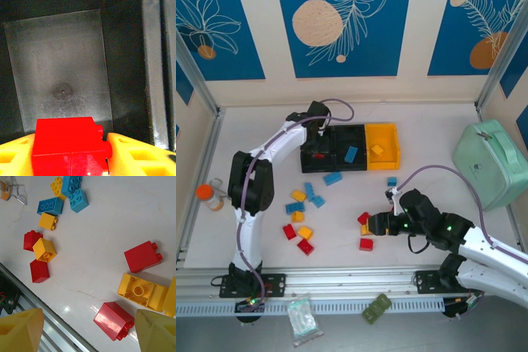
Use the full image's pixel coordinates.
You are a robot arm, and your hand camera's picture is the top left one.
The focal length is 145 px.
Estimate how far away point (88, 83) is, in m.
0.152
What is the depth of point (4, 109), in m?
0.122
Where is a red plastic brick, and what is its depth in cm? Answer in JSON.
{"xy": [66, 143], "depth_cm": 7.8}
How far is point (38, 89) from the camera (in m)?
0.152
